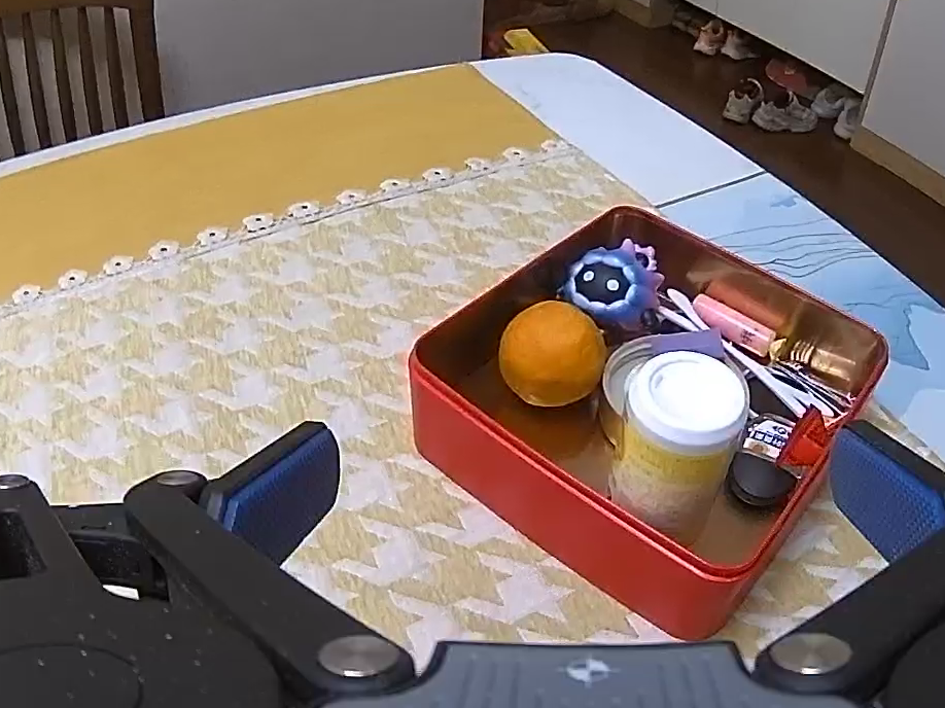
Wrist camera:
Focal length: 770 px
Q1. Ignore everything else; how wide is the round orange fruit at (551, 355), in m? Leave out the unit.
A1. 0.052

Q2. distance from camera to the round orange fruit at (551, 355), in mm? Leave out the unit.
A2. 369

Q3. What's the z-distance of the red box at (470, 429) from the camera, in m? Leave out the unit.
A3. 0.328

